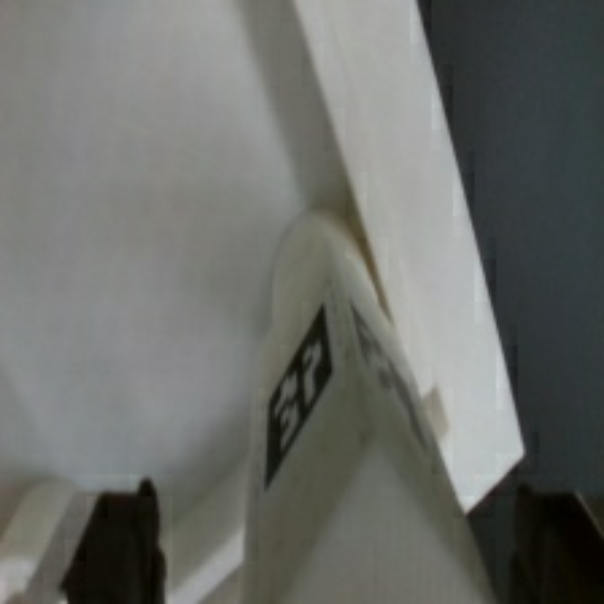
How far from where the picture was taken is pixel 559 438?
181mm

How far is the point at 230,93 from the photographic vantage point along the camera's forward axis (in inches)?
5.61

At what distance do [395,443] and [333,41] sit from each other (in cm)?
7.1

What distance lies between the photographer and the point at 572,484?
18.7cm

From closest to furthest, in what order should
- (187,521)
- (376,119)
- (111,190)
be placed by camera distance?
1. (376,119)
2. (111,190)
3. (187,521)

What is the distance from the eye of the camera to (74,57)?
0.14 m

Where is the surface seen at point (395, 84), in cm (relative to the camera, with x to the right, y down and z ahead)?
(2.5, -3.4, 12.0)

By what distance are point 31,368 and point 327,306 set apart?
12.1cm

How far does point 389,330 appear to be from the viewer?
12.5cm

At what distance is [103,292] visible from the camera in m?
0.15

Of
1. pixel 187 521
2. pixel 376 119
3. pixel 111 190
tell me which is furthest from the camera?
pixel 187 521

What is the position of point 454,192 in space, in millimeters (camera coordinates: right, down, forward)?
(44, -17, 127)

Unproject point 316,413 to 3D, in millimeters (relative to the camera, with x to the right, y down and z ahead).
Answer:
(2, 13, 82)

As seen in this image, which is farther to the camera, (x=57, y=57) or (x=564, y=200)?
(x=564, y=200)

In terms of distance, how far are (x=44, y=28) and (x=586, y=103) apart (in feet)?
0.60

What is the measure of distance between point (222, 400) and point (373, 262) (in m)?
0.07

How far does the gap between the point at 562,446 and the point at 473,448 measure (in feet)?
0.21

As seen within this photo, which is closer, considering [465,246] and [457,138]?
[465,246]

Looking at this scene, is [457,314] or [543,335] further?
[543,335]

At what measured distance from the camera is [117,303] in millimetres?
155

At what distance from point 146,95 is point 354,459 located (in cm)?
11.0

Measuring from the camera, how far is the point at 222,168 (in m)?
0.15

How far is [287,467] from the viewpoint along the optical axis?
0.08 m
